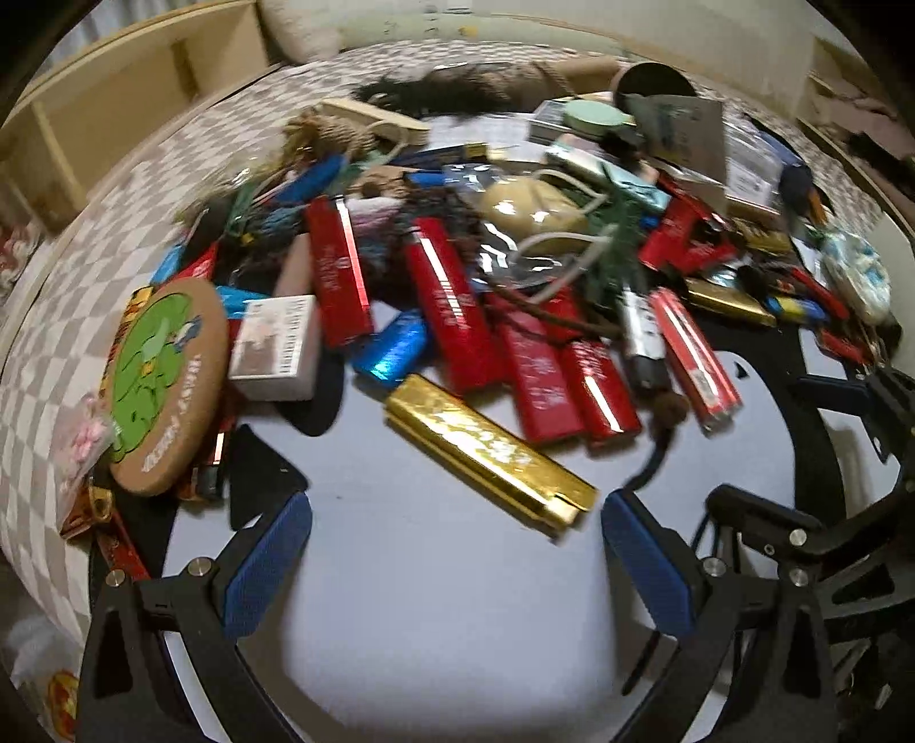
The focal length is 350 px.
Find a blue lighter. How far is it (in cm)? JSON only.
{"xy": [392, 349], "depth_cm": 13.3}
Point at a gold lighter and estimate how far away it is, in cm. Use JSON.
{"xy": [486, 452], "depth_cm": 11.3}
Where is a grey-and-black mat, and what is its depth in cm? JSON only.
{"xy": [435, 600], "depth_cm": 9.7}
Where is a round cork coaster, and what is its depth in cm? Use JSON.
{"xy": [163, 386], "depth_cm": 10.1}
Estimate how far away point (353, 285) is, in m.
0.139
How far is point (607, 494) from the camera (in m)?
0.113
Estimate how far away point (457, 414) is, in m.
0.120
